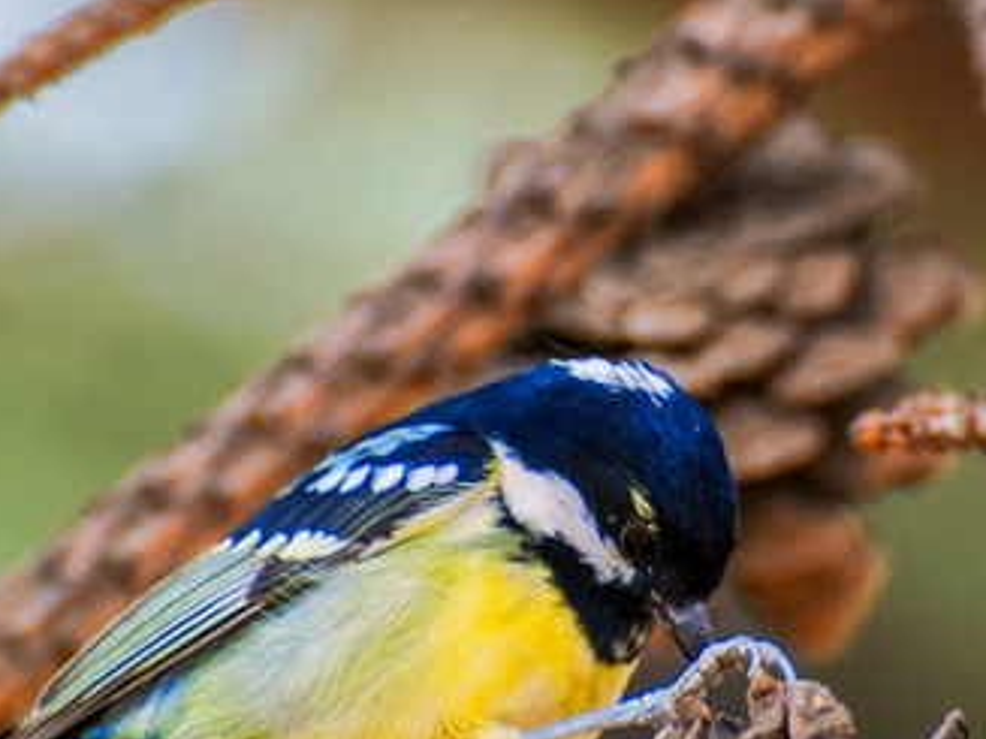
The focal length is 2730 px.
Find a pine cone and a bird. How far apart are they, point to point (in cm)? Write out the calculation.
Pine cone: pixel (785, 354), depth ≈ 27.7 cm
Bird: pixel (369, 647), depth ≈ 27.0 cm
Difference in the image plane ≈ 5.1 cm
Depth difference = 27.7 - 27.0 = 0.7 cm
Total distance = √(difference in the image plane² + depth difference²) = √(5.1² + 0.7²) = 5.1 cm
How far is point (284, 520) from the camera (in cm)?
28.2
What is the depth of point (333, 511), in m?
0.283
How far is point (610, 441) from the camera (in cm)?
27.3
